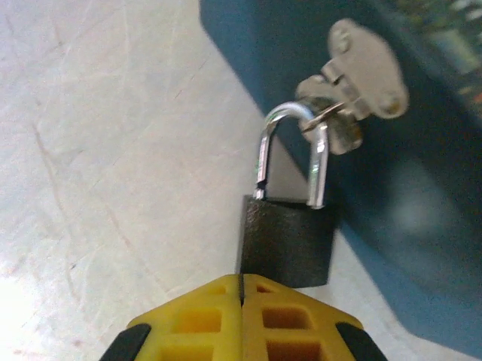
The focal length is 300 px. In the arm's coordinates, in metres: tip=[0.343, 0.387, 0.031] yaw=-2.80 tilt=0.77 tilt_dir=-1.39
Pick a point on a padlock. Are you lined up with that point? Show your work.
Padlock: pixel (285, 242)
Going straight down, the gripper lands at: (236, 290)
Gap right in the image ≈ 0.014 m
Gap up in the image ≈ 0.015 m
Image right, in the arm's axes = (cos(yaw), sin(yaw)) = (cos(-2.80), sin(-2.80)) = (-0.942, -0.335)
Image up, in the arm's axes = (-sin(yaw), cos(yaw)) = (0.335, -0.942)
Move = gap right * image right + gap up * image up = 0.014 * (-0.942, -0.335) + 0.015 * (0.335, -0.942) = (-0.008, -0.019) m
Target = tip + move = (0.343, 0.387) + (-0.008, -0.019) = (0.335, 0.368) m
Distance to move = sqrt((-0.008)^2 + (-0.019)^2) = 0.021 m
Lined up (within 0.02 m)? 0.021 >= 0.02, so no
